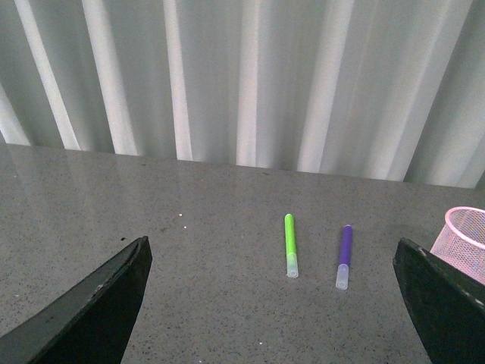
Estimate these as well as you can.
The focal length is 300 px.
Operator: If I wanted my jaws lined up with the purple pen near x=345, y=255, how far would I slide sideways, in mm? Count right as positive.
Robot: 148
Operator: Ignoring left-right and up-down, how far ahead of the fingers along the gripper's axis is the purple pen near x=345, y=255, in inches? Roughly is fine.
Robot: 10
